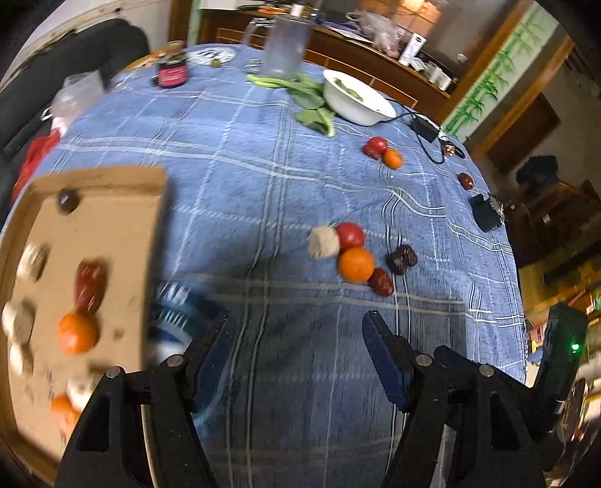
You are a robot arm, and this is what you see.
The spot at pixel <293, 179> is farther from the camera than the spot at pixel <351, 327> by 5.6cm.
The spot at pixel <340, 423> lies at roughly 15.6cm from the camera.
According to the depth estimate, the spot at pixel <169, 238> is 18.3cm from the camera.
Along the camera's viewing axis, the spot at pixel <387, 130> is 39.0cm out.
